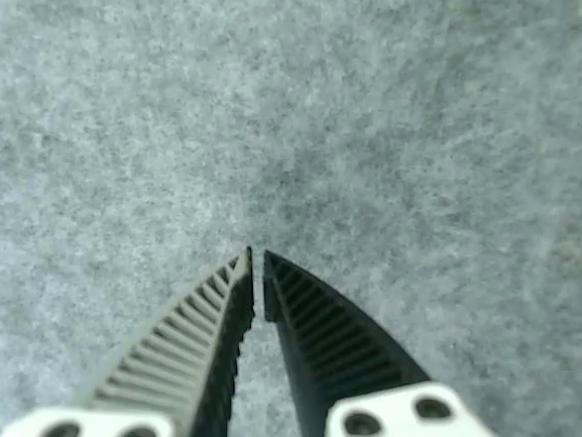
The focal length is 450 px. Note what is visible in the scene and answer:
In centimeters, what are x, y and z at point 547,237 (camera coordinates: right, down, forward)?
(7.3, 0.5, 12.8)

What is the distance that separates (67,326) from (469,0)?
0.144 metres

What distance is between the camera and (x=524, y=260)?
0.130 meters

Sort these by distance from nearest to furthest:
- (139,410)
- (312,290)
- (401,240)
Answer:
(139,410) → (312,290) → (401,240)

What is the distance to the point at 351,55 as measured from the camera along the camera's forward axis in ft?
0.380

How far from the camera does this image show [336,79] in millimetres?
117

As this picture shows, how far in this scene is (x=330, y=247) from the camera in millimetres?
131

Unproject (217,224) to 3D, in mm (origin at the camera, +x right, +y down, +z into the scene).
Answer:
(-21, 2, 130)

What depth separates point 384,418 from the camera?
0.071 metres

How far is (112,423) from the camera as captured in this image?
71 millimetres

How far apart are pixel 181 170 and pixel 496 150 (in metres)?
0.086

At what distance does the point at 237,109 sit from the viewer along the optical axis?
0.394 feet

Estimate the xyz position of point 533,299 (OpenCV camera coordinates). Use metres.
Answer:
(0.071, 0.024, 0.133)

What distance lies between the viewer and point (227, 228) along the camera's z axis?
13.0 cm

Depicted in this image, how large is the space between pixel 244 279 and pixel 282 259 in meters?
0.012

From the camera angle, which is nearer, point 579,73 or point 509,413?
point 579,73

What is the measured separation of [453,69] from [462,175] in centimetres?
2.8

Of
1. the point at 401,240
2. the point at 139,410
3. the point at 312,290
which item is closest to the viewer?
the point at 139,410

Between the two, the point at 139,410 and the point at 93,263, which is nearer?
the point at 139,410

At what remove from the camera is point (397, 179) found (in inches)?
4.90

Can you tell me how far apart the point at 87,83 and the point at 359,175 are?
0.248 ft

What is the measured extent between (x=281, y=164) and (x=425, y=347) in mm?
71
